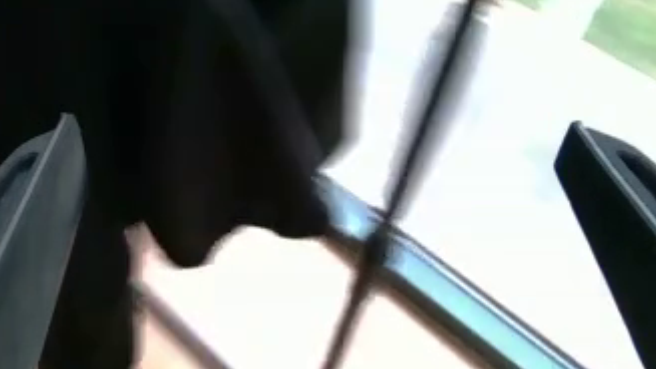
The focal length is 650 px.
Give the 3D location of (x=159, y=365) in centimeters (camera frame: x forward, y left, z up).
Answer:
(123.2, 33.2, -35.3)

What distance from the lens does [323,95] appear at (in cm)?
64.7

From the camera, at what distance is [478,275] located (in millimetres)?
1417

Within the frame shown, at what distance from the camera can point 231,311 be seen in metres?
1.32

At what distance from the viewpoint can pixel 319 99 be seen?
0.65m

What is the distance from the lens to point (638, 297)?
11.9cm

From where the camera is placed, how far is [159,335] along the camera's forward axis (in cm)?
126.6

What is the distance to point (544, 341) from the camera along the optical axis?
1356mm

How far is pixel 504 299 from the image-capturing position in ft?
4.56

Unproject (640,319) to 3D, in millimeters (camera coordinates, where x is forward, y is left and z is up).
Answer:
(119, -55, -24)

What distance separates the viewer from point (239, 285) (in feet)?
4.45
